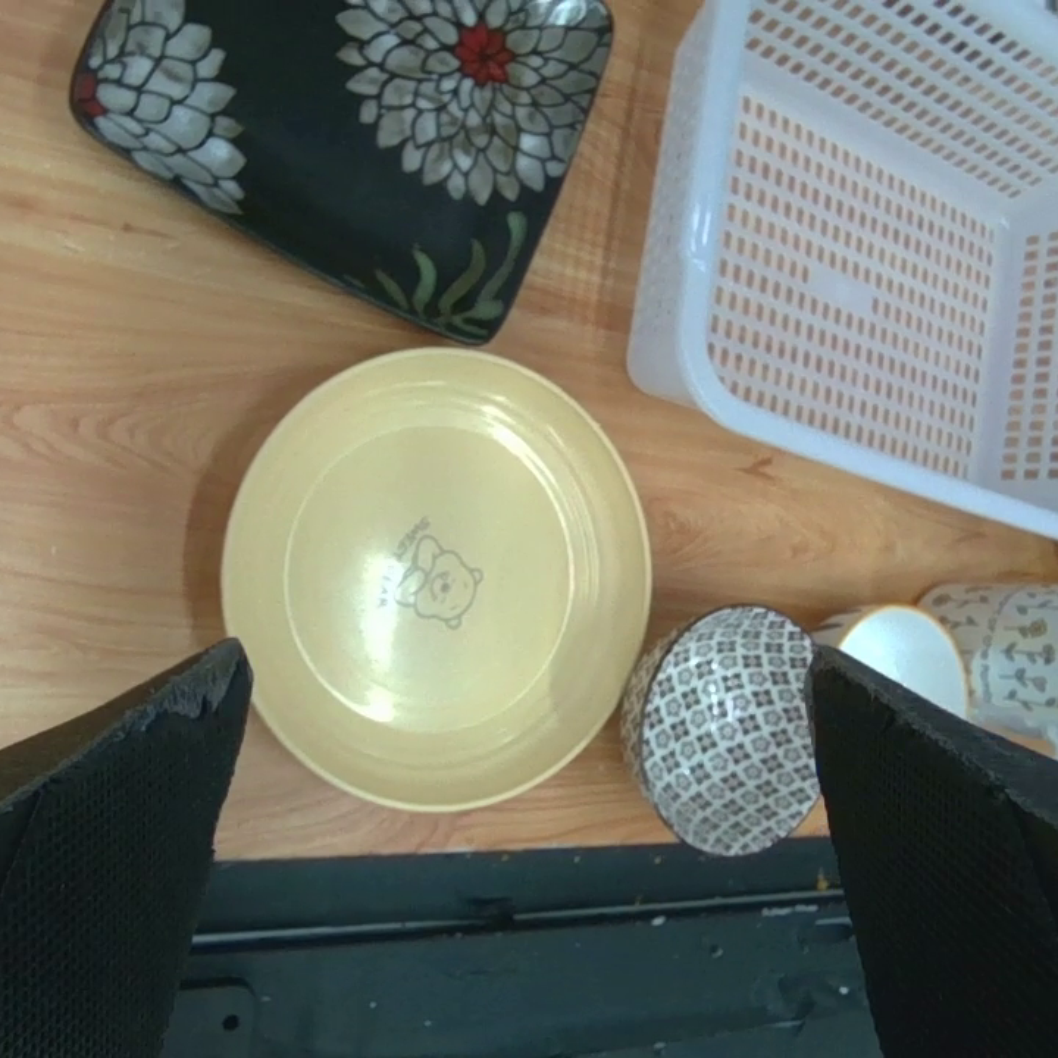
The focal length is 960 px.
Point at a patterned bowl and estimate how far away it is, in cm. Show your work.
Location: (716, 714)
Edges: (714, 611), (724, 853)
Span in the image = √((724 - 714)² + (853 - 611)²) = 242 px
True span ≈ 10.8 cm
Depth = focal length · true span / span in the image = 960 · 10.8 / 242 = 42.8 cm
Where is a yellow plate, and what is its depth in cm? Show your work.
Location: (435, 541)
Edges: (364, 364), (513, 794)
Span in the image = √((513 - 364)² + (794 - 364)²) = 455 px
True span ≈ 20.8 cm
Depth = focal length · true span / span in the image = 960 · 20.8 / 455 = 43.9 cm
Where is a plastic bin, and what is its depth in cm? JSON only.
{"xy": [925, 254], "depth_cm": 58.9}
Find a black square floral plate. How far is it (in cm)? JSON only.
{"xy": [363, 122], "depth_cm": 41.1}
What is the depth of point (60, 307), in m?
0.366
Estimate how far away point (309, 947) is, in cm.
40.7
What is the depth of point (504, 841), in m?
0.450
